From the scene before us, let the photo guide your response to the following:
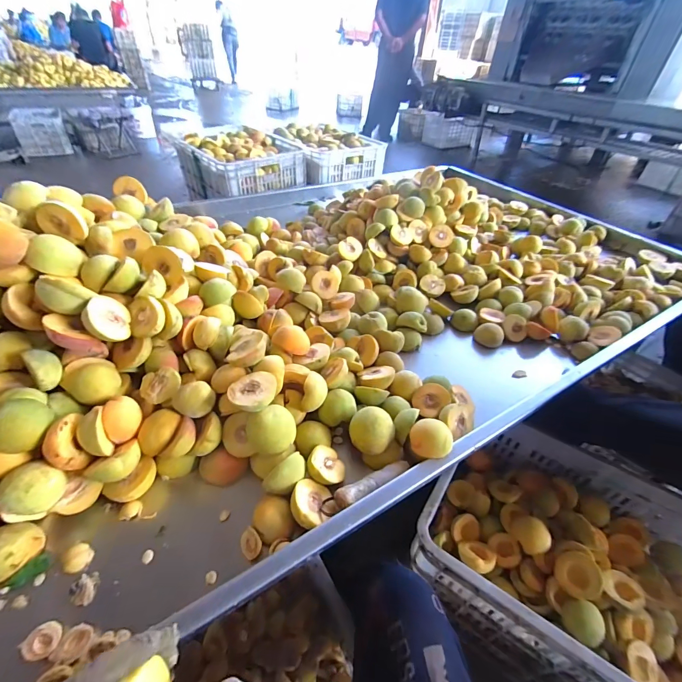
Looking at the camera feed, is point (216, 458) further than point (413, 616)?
Yes

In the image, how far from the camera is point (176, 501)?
0.48m

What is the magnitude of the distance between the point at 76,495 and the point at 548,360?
85.0 cm

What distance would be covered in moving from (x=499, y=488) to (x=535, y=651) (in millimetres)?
268

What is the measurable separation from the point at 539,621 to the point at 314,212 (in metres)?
1.14

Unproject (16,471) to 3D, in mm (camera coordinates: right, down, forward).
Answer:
(-379, 153, 406)

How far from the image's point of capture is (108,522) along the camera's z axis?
0.45 metres

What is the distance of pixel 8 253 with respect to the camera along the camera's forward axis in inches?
17.73

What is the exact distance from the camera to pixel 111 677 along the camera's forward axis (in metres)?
0.23

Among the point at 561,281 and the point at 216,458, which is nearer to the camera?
the point at 216,458

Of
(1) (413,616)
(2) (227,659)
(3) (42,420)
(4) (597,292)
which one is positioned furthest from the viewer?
(4) (597,292)

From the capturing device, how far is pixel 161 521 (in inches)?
17.63

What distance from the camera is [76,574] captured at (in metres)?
0.39

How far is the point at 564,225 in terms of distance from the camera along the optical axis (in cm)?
109.1

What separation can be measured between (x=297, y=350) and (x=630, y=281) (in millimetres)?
848

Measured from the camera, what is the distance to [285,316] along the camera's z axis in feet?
2.18

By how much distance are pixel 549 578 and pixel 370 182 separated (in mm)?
1365

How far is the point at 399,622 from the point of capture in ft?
1.11

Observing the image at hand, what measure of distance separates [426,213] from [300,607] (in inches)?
35.97

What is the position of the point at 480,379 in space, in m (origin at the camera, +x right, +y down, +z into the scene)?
(0.302, 0.084, 0.753)

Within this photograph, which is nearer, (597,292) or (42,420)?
(42,420)

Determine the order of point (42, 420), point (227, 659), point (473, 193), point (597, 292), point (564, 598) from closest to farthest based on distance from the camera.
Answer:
point (42, 420), point (227, 659), point (564, 598), point (597, 292), point (473, 193)

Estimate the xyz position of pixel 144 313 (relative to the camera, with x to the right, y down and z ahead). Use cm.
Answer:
(-27.9, -3.8, 49.3)
